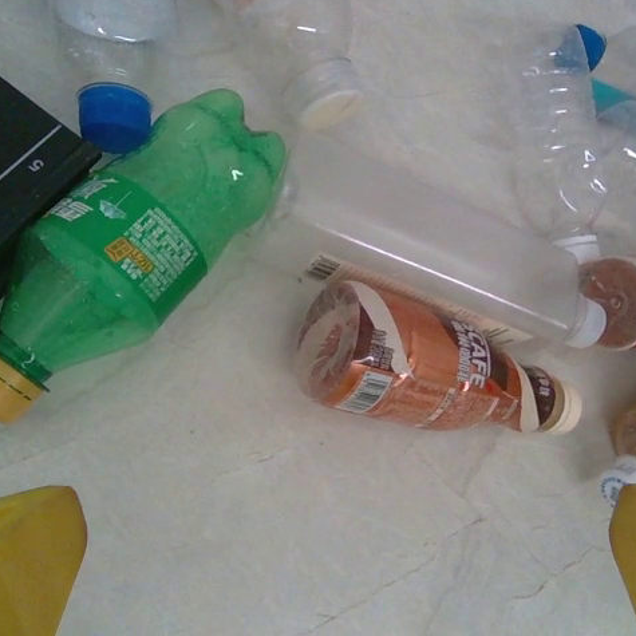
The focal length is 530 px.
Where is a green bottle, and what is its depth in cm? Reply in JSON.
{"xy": [114, 257], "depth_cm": 18.8}
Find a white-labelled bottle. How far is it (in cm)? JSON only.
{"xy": [358, 220], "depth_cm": 24.1}
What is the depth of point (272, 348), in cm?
26.7
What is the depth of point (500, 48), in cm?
39.4
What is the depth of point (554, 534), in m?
0.305
